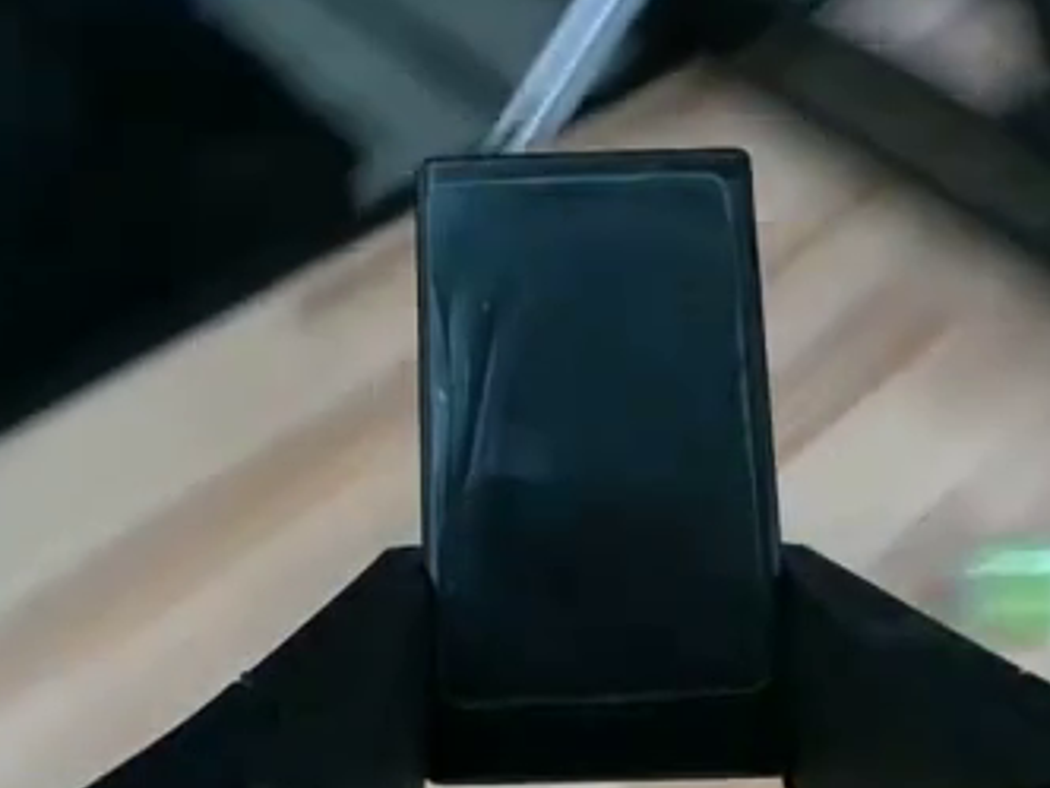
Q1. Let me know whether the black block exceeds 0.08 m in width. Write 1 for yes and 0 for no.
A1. 0

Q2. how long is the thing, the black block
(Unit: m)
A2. 0.059 m.

